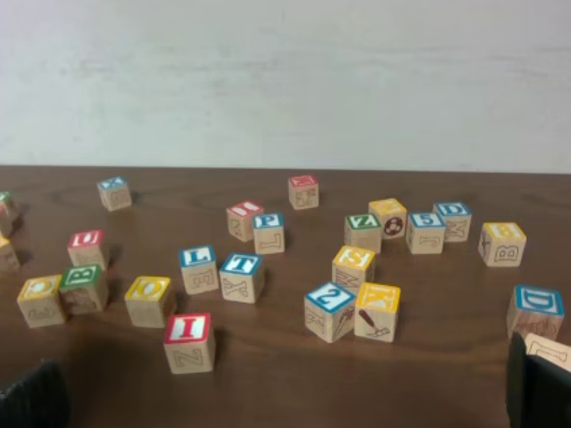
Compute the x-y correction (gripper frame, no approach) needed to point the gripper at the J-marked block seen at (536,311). right by 0.182 m; down by 0.106 m
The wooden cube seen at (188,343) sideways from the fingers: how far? left by 0.067 m
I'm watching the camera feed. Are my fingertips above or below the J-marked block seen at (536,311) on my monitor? below
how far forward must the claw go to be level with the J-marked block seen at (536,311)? 0.196 m
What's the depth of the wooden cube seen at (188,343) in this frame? 0.299 m
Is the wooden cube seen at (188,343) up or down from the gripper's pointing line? down
